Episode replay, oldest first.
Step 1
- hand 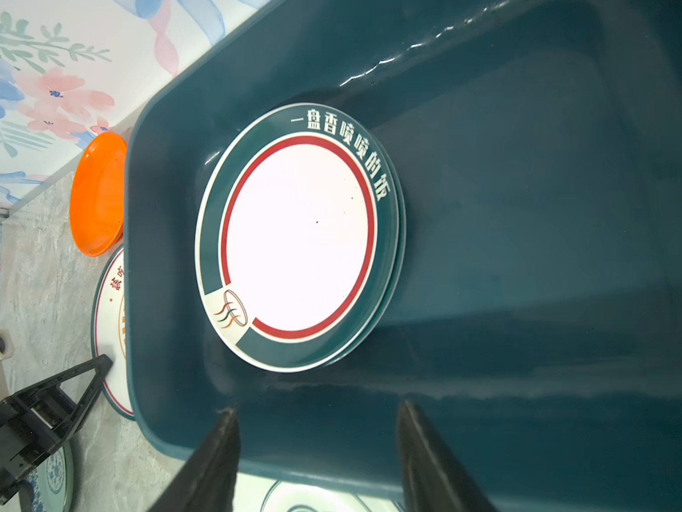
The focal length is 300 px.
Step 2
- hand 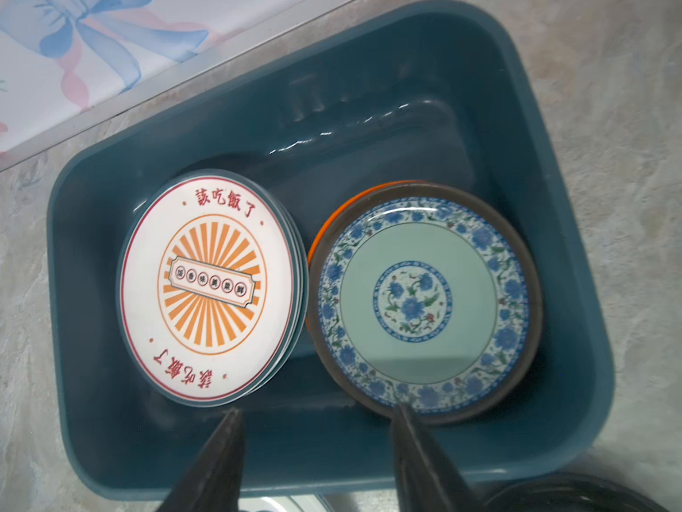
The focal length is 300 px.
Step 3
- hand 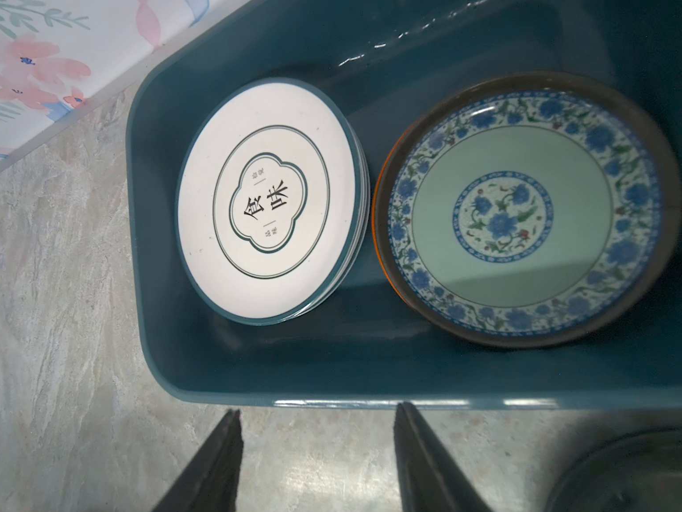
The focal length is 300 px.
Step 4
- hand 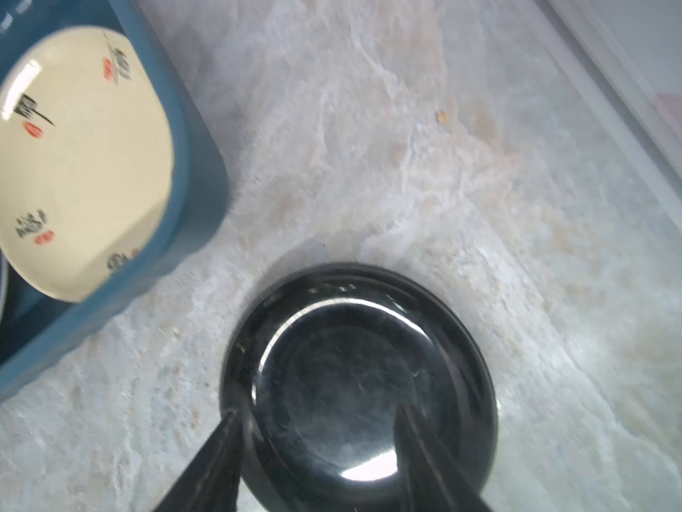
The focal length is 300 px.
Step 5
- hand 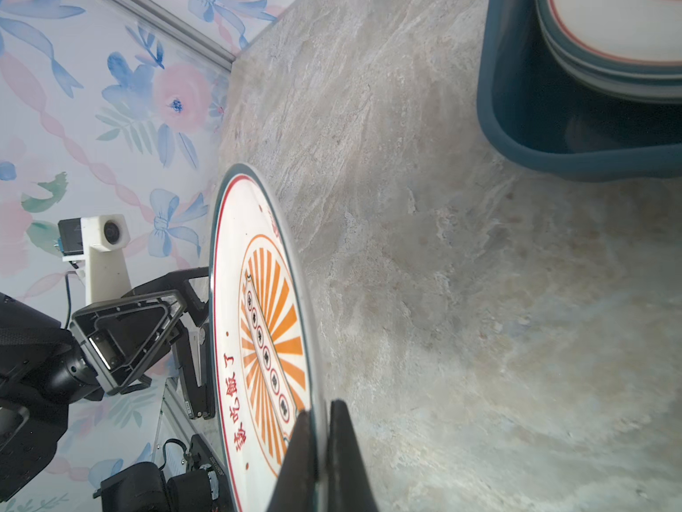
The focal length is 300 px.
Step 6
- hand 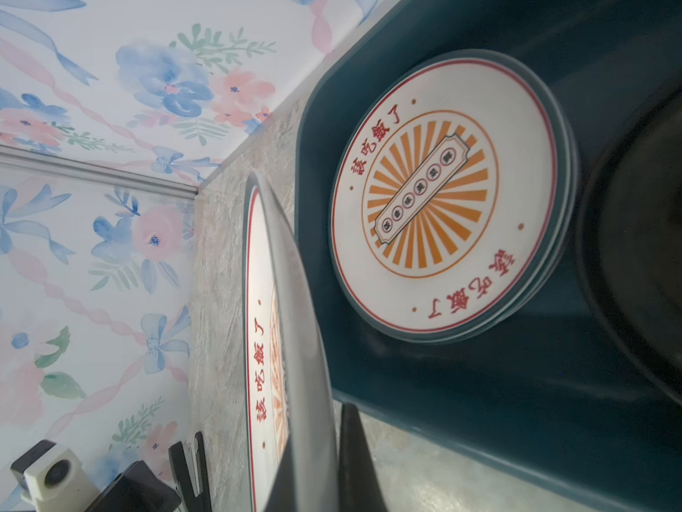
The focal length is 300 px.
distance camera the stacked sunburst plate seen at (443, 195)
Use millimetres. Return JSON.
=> {"value_mm": 212}
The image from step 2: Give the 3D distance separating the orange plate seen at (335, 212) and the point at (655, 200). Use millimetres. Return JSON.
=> {"value_mm": 214}
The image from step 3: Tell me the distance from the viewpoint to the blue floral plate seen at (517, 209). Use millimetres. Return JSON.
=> {"value_mm": 196}
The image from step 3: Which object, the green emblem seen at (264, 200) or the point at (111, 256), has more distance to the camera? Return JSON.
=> {"value": "point at (111, 256)"}
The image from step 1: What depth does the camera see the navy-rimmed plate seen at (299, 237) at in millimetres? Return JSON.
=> {"value_mm": 219}
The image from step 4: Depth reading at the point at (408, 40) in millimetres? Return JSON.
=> {"value_mm": 178}
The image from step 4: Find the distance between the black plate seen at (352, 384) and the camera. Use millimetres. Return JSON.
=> {"value_mm": 181}
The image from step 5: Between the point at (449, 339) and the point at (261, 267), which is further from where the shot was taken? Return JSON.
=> {"value": "point at (449, 339)"}
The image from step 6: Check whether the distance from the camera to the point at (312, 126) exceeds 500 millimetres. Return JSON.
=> {"value": false}
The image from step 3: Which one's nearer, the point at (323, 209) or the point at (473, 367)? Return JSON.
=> {"value": "point at (473, 367)"}
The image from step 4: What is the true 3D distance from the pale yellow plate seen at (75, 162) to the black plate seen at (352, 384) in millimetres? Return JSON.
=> {"value_mm": 228}
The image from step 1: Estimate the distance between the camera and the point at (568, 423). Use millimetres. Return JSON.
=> {"value_mm": 153}
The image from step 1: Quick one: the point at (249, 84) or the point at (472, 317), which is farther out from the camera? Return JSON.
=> {"value": "point at (249, 84)"}
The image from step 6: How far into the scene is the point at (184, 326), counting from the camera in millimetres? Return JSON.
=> {"value_mm": 784}
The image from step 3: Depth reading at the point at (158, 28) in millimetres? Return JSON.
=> {"value_mm": 337}
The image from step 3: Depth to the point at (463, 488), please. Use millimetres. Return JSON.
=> {"value_mm": 65}
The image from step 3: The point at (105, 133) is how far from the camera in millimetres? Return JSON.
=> {"value_mm": 365}
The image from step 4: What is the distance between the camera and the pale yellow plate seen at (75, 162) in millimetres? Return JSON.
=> {"value_mm": 187}
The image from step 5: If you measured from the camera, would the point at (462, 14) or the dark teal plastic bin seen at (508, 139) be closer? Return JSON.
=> {"value": "dark teal plastic bin seen at (508, 139)"}
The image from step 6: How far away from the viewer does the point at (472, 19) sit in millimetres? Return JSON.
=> {"value_mm": 205}
